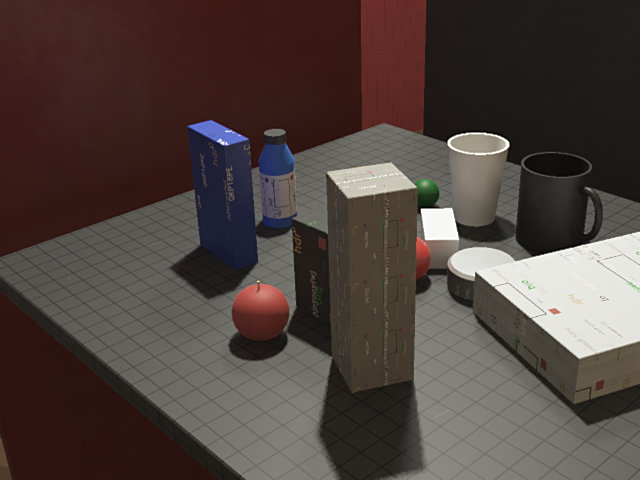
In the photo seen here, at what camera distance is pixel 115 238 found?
1.211m

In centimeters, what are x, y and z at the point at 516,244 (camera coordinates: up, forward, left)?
(-0.6, 115.4, -26.7)

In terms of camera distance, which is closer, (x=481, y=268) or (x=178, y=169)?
(x=481, y=268)

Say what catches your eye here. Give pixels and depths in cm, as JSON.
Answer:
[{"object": "ball", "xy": [427, 193], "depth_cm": 124.1}]

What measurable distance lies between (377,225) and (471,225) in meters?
0.443

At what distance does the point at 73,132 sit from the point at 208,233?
287 millimetres

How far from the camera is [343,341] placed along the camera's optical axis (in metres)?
0.872

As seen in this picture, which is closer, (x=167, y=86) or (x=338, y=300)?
(x=338, y=300)

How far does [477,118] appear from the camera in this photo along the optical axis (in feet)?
5.250

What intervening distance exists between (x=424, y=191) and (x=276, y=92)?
0.397 meters

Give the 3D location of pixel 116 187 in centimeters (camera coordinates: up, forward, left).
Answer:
(8.3, 134.4, 32.2)

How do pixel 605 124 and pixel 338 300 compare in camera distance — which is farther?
pixel 605 124

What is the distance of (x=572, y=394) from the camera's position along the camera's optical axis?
84.3 centimetres

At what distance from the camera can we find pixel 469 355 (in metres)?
0.926

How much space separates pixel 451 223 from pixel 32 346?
68.7 centimetres

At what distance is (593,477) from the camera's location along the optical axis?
29.68 inches

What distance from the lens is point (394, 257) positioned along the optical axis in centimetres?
81.7

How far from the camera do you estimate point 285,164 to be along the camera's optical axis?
46.64 inches
